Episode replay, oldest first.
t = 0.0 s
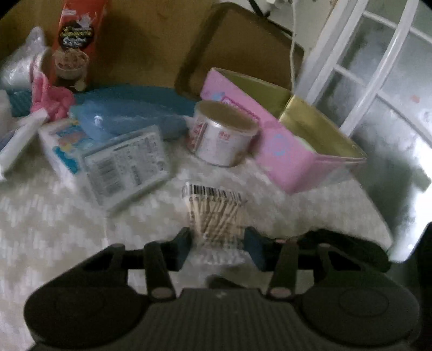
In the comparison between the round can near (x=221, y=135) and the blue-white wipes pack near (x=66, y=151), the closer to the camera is the blue-white wipes pack.
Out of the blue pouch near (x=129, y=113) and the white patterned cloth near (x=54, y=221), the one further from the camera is the blue pouch.
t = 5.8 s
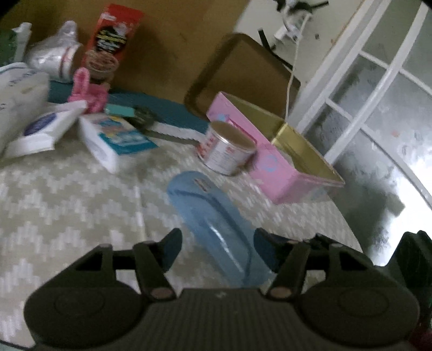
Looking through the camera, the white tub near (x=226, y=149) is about 11 inches away.
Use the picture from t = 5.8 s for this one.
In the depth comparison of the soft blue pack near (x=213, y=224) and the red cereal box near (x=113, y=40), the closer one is the soft blue pack.
